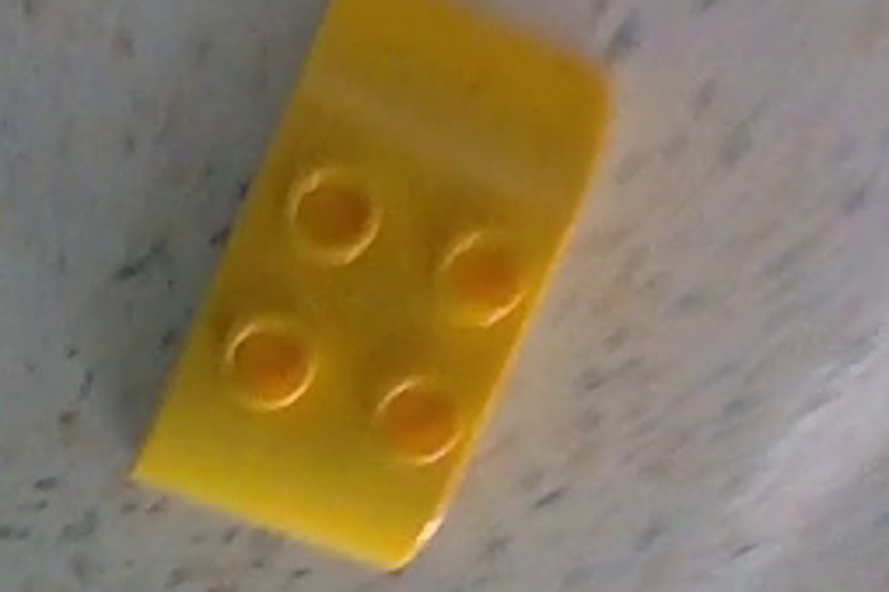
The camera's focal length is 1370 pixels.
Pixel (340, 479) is nineteen millimetres above the floor.
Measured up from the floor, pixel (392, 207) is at twenty millimetres.
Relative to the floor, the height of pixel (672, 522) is zero millimetres.
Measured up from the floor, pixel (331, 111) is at twenty millimetres.
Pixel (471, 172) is nineteen millimetres above the floor.
